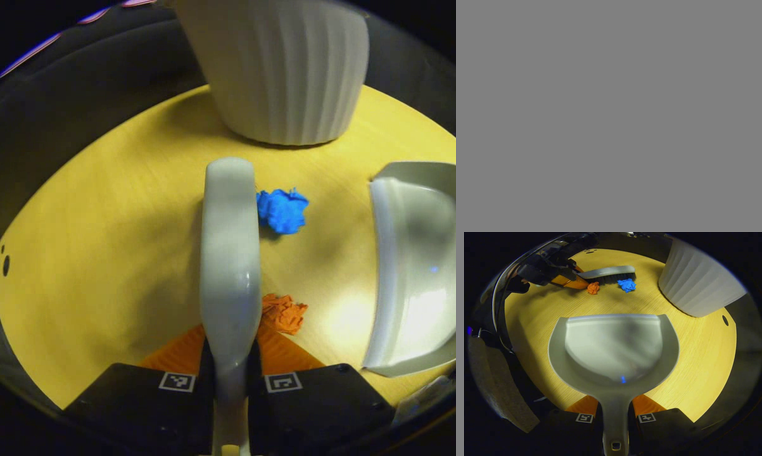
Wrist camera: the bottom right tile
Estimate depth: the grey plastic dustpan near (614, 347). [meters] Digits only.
0.180
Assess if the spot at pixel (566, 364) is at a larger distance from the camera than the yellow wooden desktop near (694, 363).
No
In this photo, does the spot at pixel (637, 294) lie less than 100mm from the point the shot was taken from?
No
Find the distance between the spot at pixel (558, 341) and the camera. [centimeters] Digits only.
16.5
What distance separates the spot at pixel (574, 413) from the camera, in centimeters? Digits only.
6.6
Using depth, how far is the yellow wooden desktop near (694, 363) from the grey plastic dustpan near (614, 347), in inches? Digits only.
8.7
